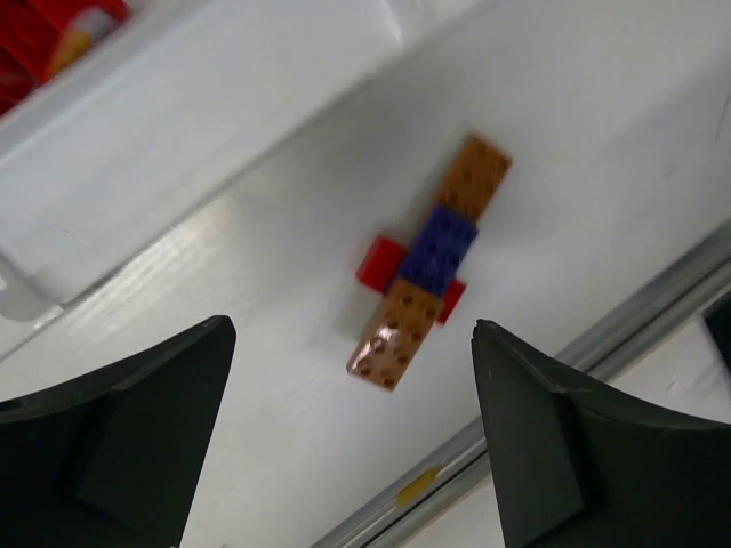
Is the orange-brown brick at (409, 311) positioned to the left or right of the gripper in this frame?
right

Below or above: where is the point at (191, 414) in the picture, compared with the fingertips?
below

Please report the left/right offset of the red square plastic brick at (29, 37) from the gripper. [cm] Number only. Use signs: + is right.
-13.9

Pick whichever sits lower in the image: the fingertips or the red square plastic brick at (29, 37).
the fingertips

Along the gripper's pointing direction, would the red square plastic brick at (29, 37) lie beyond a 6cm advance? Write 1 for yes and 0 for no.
1

